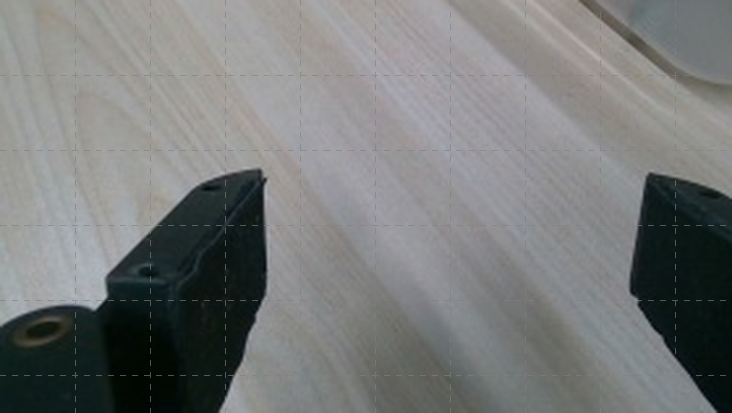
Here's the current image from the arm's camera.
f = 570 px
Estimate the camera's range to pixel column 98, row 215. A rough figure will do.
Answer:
Approx. 15 cm
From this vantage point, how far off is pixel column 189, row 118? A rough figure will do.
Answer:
Approx. 16 cm
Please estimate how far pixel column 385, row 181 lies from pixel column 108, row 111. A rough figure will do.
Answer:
Approx. 8 cm
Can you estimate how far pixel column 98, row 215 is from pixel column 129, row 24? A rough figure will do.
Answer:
Approx. 6 cm
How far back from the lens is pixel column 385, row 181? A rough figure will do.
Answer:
Approx. 15 cm
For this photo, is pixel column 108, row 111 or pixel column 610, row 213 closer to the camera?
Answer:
Pixel column 610, row 213
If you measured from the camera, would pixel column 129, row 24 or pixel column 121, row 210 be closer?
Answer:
Pixel column 121, row 210
